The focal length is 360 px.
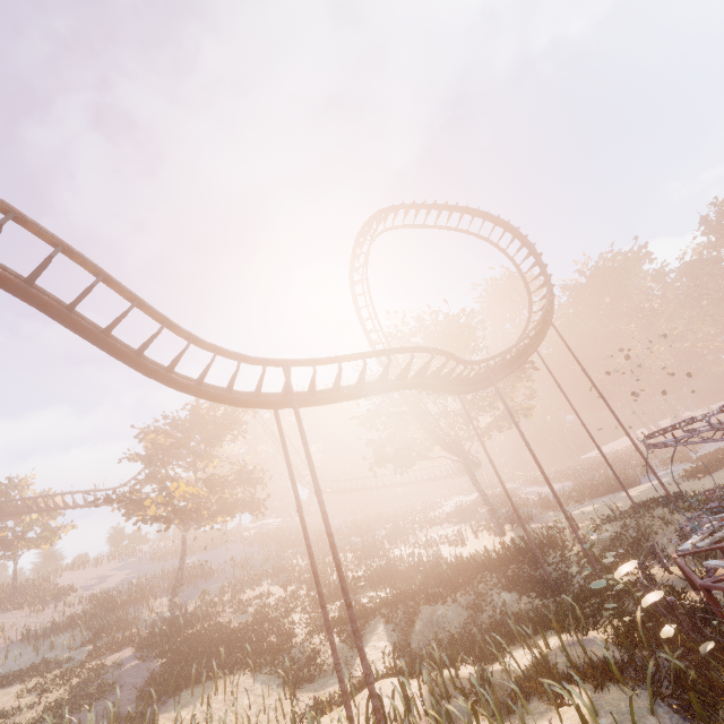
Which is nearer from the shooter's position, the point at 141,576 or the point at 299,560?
the point at 299,560

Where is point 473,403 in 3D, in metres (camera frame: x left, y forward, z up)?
(-8.34, 27.09, -3.09)

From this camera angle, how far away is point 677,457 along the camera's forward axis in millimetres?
37562

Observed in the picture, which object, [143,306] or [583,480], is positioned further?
[583,480]

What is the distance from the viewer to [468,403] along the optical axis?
1064 inches

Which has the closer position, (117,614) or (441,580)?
(441,580)

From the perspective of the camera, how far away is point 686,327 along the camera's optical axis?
6122cm

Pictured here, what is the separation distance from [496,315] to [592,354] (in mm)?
19548

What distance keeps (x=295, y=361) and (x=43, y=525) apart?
42.8 m

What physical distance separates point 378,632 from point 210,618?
47.7ft

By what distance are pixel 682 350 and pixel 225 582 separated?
90.1 m

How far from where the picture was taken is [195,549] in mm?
49750

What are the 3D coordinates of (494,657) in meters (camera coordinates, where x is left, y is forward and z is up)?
(-4.23, 11.52, -9.42)

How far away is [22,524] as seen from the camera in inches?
1383

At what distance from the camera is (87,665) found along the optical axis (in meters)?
20.3

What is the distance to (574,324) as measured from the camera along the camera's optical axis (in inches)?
2596

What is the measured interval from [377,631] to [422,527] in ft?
75.5

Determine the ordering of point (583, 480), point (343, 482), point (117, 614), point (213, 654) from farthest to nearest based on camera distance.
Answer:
point (343, 482), point (583, 480), point (117, 614), point (213, 654)

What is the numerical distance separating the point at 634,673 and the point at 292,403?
32.8ft

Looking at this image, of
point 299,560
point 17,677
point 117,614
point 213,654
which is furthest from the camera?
point 299,560

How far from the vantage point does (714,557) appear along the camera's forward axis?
1196cm

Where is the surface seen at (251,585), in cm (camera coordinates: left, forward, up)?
(887, 2911, -1797)

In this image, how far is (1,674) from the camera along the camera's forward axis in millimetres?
21047
